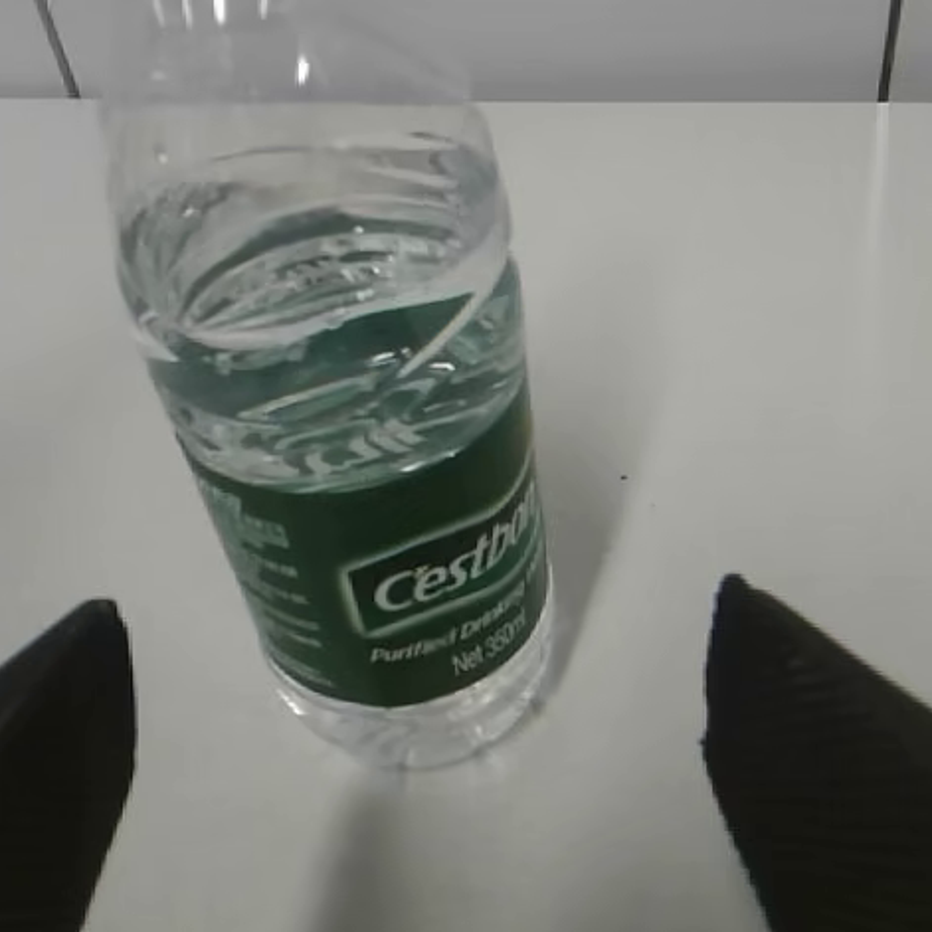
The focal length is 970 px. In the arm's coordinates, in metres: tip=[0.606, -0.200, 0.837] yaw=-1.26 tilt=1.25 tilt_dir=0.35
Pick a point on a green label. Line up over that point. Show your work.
Green label: at (390, 594)
Going straight down, the gripper lands at: (469, 885)
Offset right in the picture: about -0.007 m
Offset up in the picture: about 0.024 m
Picture right, in the arm's axes = (cos(yaw), sin(yaw)) = (cos(-1.26), sin(-1.26)) = (0.306, -0.952)
Picture up, in the arm's axes = (-sin(yaw), cos(yaw)) = (0.952, 0.306)
Move = offset right * picture right + offset up * picture up = -0.007 * (0.306, -0.952) + 0.024 * (0.952, 0.306) = (0.021, 0.014) m
Goal = tip + move = (0.606, -0.200) + (0.021, 0.014) = (0.627, -0.186) m
Length of the move = sqrt(0.021^2 + 0.014^2) = 0.025 m
Lined up before moving (within 0.02 m)? 0.025 >= 0.02, so no
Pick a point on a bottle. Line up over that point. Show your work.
Bottle: at (319, 281)
Going straight down, the gripper lands at: (469, 885)
Offset right in the picture: about -0.010 m
Offset up in the picture: about 0.041 m
Picture right, in the arm's axes = (cos(yaw), sin(yaw)) = (cos(-1.26), sin(-1.26)) = (0.306, -0.952)
Picture up, in the arm's axes = (-sin(yaw), cos(yaw)) = (0.952, 0.306)
Move = offset right * picture right + offset up * picture up = -0.010 * (0.306, -0.952) + 0.041 * (0.952, 0.306) = (0.036, 0.022) m
Goal = tip + move = (0.606, -0.200) + (0.036, 0.022) = (0.642, -0.178) m
Length of the move = sqrt(0.036^2 + 0.022^2) = 0.042 m
Lined up before moving (within 0.02 m)? 0.042 >= 0.02, so no
